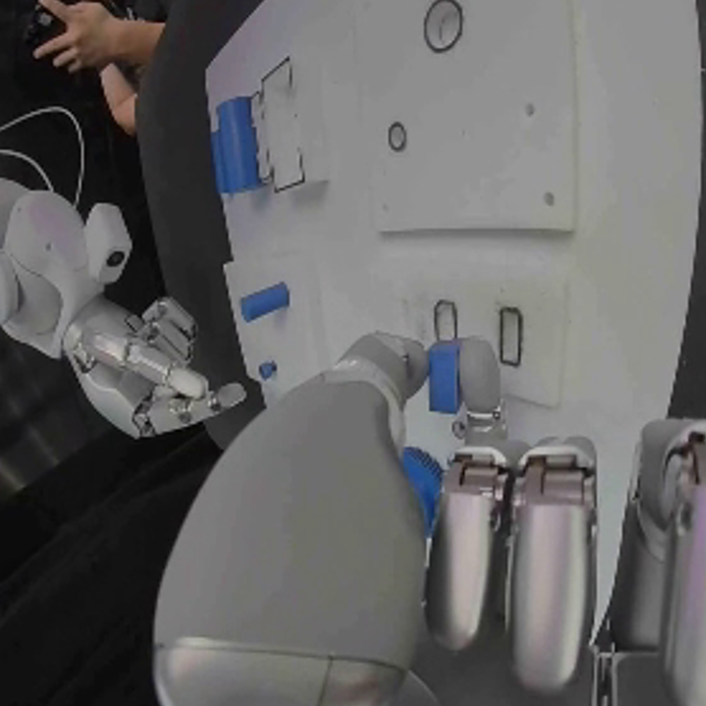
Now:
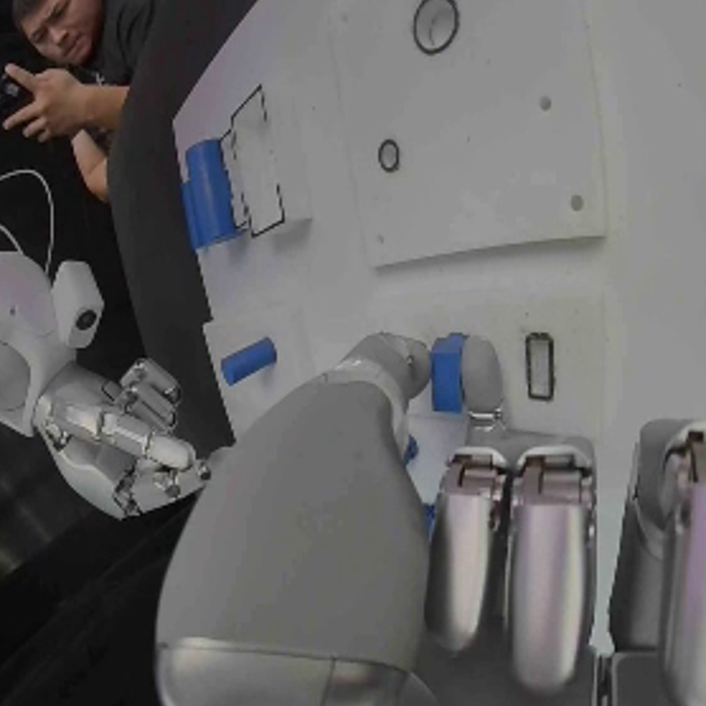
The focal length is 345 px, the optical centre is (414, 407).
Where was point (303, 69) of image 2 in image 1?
[328, 45]
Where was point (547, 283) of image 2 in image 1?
[522, 265]
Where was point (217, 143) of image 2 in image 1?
[246, 101]
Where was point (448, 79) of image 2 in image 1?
[450, 77]
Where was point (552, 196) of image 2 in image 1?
[529, 191]
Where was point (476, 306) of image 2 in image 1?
[460, 277]
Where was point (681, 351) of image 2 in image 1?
[636, 342]
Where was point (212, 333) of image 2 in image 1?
[232, 273]
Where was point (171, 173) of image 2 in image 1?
[200, 121]
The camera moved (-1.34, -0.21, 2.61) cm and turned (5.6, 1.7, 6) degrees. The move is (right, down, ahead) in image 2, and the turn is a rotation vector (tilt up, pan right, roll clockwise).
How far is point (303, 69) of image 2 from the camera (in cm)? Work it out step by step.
In image 1: (328, 45)
Lens distortion: too large to triangulate
Depth: about 16.0 cm
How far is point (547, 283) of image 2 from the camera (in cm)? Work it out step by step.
In image 1: (522, 265)
Lens distortion: too large to triangulate
Depth: about 13.2 cm
